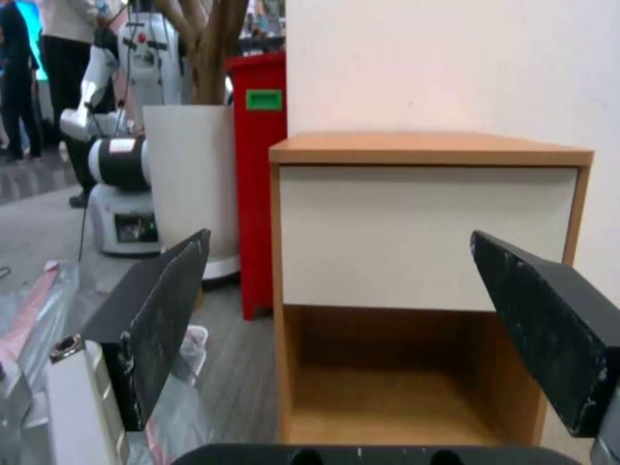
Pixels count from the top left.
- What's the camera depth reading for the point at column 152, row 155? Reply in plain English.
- As far as I can tell, the point at column 152, row 155 is 1.072 m from the camera.
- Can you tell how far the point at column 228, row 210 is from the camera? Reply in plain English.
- The distance between the lens and the point at column 228, row 210 is 1.120 m.
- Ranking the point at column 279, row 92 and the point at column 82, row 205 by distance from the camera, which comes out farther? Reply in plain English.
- Of the point at column 279, row 92 and the point at column 82, row 205, the more distant from the viewpoint is the point at column 82, row 205.
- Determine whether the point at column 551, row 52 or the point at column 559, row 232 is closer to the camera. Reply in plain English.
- From the camera's viewpoint, the closer of the point at column 551, row 52 and the point at column 559, row 232 is the point at column 559, row 232.
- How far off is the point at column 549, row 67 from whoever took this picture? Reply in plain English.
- The camera depth at the point at column 549, row 67 is 0.600 m.
